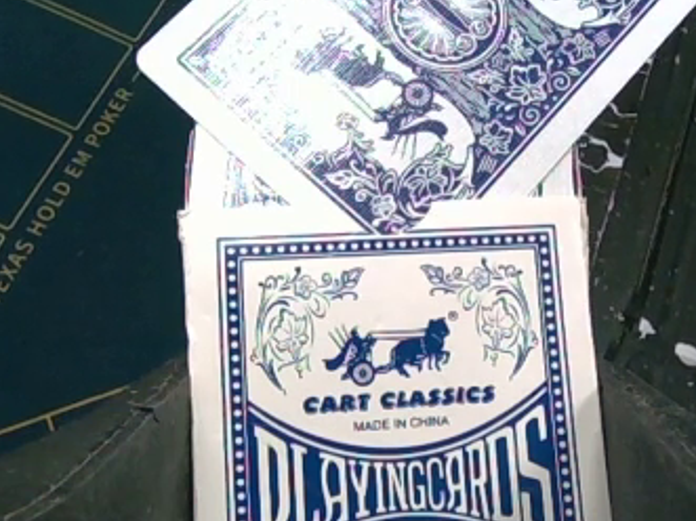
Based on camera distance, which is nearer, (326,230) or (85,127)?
(326,230)

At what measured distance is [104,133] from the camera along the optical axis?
1.438ft

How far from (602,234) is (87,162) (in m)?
0.286

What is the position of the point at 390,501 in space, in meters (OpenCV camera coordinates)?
(0.006, 0.036, 0.124)

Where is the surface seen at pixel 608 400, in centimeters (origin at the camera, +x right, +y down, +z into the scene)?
(4.1, 2.2, 12.7)

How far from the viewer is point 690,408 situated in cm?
44.0

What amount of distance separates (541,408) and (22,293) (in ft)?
1.078

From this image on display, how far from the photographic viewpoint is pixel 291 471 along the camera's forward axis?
0.093 m

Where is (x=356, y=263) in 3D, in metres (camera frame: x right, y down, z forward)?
(0.002, 0.001, 0.131)

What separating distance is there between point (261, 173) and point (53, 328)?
294 millimetres

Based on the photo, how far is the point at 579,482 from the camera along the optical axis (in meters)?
0.125

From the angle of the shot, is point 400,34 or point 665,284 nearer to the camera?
point 400,34

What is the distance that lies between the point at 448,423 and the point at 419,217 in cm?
3.3

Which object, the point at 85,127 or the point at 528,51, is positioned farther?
the point at 85,127

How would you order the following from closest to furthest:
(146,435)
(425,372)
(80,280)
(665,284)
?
(146,435) → (425,372) → (80,280) → (665,284)

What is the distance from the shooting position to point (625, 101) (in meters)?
0.509

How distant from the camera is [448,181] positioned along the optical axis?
0.444 feet

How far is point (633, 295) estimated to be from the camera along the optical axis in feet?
1.518

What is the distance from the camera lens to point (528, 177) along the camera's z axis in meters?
0.136

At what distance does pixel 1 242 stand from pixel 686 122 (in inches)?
16.01

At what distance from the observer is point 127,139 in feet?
1.440

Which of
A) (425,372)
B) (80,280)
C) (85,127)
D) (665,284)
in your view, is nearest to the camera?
(425,372)
